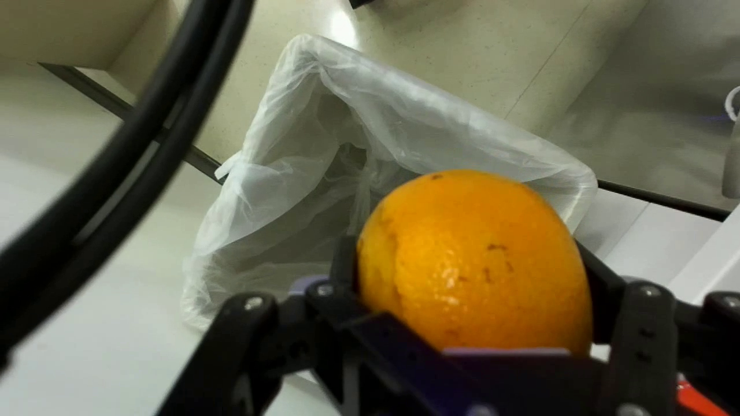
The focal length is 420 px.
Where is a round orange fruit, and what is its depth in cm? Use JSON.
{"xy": [471, 270], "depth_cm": 11.6}
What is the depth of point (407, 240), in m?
0.126
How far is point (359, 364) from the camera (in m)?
0.095
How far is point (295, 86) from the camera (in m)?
0.509
